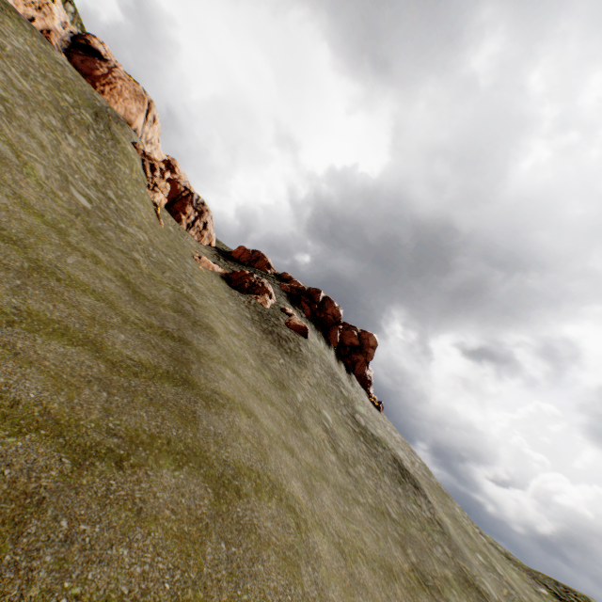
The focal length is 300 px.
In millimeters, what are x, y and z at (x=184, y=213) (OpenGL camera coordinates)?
(-15245, 11418, -39500)

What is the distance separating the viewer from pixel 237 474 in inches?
315

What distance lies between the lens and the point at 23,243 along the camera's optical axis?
971 centimetres

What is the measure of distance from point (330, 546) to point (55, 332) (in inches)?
409

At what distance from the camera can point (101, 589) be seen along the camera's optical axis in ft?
13.7

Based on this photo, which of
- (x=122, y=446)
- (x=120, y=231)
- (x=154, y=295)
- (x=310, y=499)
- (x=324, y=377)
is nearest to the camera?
(x=122, y=446)

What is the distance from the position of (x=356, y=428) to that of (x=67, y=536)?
23.2m

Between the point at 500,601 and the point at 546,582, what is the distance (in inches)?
1146

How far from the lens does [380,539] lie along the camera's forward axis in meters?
14.7

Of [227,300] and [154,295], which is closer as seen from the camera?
[154,295]

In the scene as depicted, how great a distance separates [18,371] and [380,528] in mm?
17210

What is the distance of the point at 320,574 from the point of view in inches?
311

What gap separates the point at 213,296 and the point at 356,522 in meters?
17.7

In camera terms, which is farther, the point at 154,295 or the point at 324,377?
the point at 324,377

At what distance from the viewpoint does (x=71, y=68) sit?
31578mm

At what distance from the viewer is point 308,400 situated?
2156 centimetres

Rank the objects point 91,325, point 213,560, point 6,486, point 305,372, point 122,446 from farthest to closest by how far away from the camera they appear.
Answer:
point 305,372 → point 91,325 → point 122,446 → point 213,560 → point 6,486

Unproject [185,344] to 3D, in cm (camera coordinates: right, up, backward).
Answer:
(-481, -182, -1255)

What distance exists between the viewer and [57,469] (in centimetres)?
509

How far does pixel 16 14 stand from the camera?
87.1 ft

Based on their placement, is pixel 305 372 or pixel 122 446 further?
pixel 305 372

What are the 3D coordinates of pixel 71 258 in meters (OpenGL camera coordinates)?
(-8.72, 1.62, -11.41)

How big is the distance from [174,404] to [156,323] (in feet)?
16.7
